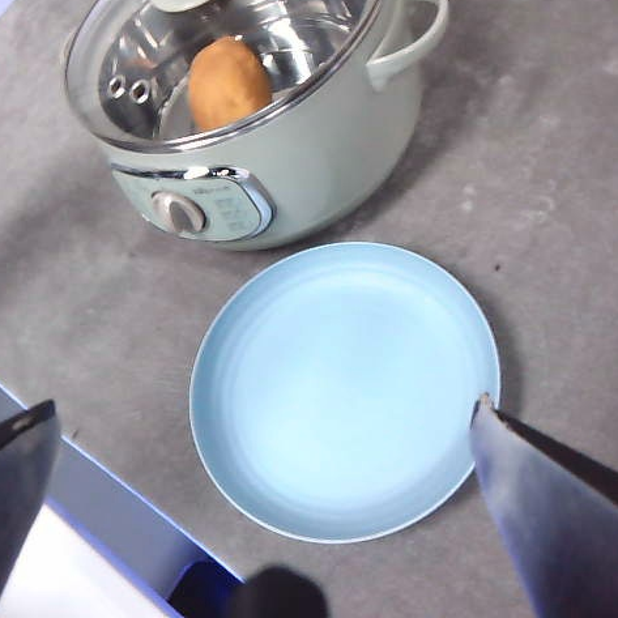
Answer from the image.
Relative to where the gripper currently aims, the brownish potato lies 2.7 cm to the left and 6.3 cm up.
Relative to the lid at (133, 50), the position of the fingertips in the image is lower.
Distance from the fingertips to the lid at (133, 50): 42.9 cm.
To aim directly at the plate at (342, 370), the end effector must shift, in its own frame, down.
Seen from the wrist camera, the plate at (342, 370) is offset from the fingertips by 5.1 cm to the right.
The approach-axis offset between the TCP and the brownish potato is 33.5 cm.
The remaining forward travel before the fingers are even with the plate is 23.8 cm.
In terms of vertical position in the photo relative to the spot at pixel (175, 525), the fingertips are further up.
